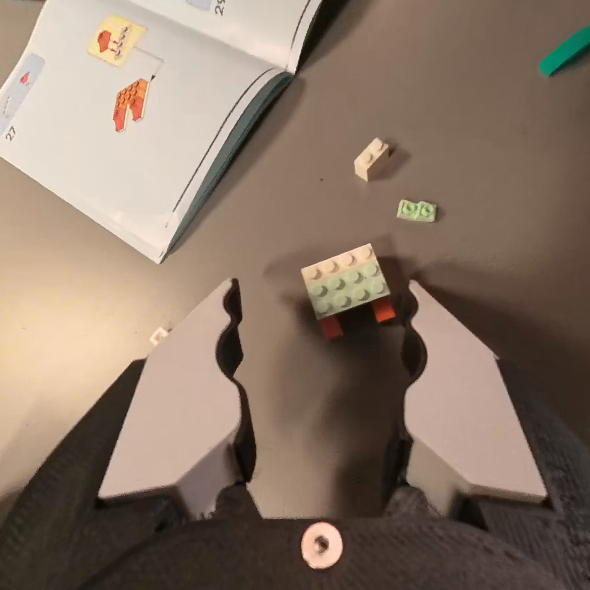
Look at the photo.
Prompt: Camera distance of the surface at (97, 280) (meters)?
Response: 0.194

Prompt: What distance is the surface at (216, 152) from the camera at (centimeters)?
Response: 18.2

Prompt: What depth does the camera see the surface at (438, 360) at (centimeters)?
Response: 8.7

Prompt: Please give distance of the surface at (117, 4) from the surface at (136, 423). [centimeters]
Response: 27.1

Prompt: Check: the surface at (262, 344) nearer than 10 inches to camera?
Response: yes

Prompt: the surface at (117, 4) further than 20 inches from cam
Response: no

